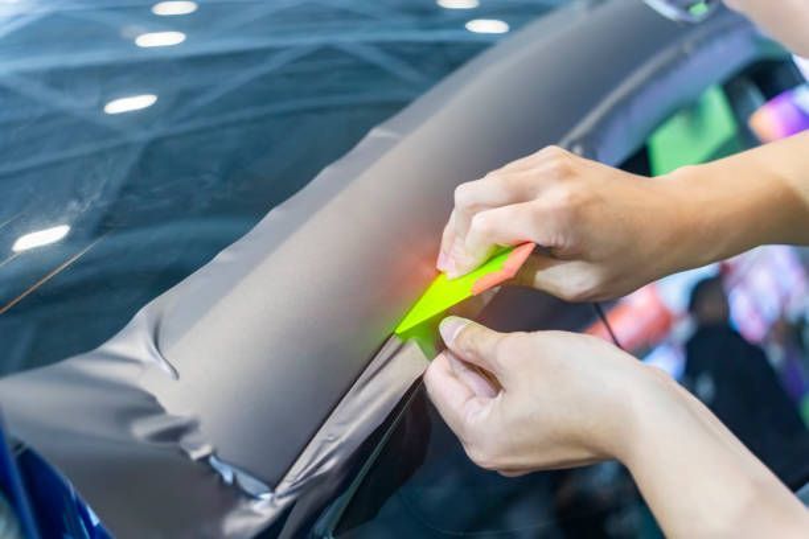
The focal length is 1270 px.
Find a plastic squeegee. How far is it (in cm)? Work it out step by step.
Pixel: (465, 286)
Opposite edges: (395, 329), (533, 247)
Apparent span = sqrt((533 - 395)^2 + (329 - 247)^2) = 161 px
True span: about 8.5 cm
Distance = focal length * true span / apparent span = 1270 * 8.5 / 161 = 67.0 cm
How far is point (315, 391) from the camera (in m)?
0.62
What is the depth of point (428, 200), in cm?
71.2
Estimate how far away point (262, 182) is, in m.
0.74
